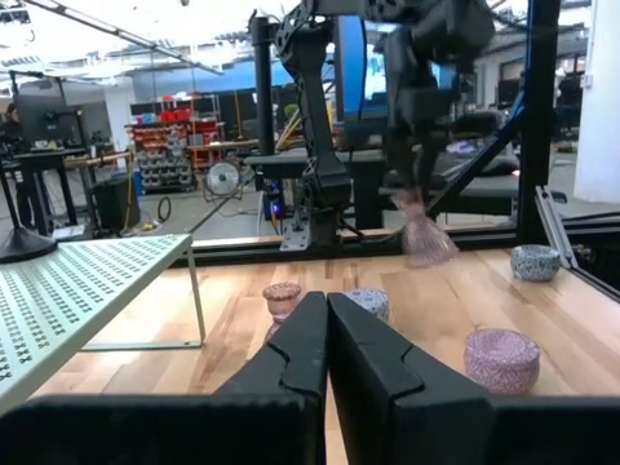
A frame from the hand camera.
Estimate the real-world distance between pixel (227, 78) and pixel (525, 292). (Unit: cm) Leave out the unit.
437
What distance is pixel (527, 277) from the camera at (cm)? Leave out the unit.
64
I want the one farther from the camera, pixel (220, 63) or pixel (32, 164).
pixel (220, 63)
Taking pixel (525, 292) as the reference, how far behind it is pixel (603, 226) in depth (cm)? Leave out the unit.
18
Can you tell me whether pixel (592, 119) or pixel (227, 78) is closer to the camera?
pixel (592, 119)
